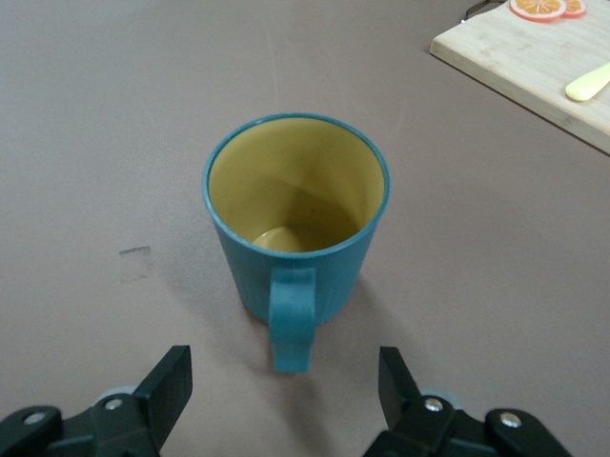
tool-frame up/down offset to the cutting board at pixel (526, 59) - 22 centimeters up
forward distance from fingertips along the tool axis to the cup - 6 centimeters
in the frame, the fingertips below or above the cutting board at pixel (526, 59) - below
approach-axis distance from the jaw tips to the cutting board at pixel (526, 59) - 22 centimeters
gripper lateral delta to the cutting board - 23 centimeters right
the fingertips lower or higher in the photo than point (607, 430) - higher
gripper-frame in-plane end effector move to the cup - 0 centimeters right, then 9 centimeters up
